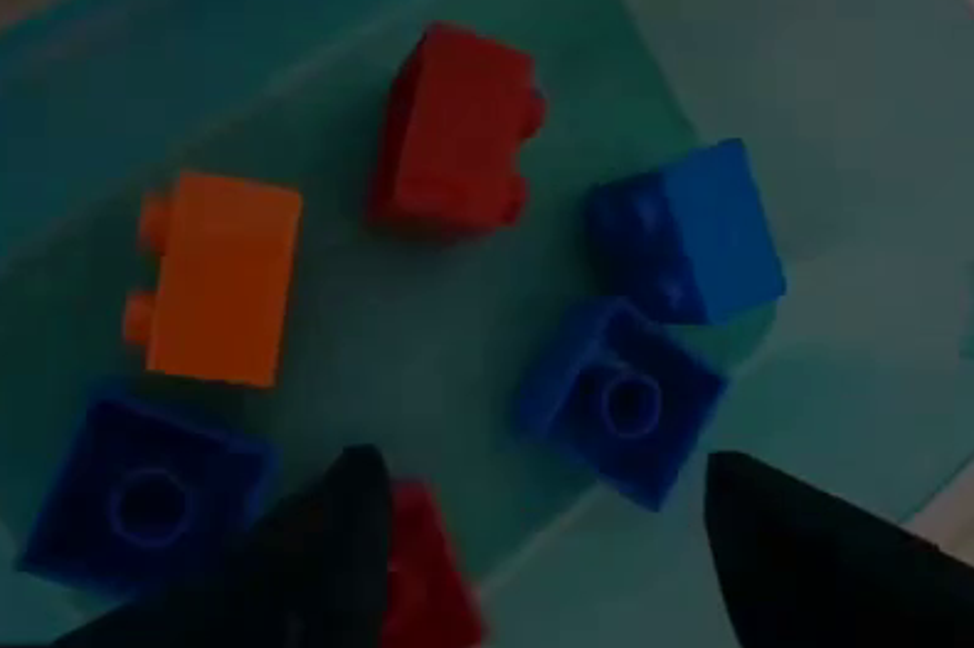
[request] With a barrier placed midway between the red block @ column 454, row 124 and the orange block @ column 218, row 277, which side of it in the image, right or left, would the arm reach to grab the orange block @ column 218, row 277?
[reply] Left
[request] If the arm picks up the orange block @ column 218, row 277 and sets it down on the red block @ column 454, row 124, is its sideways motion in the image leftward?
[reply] No
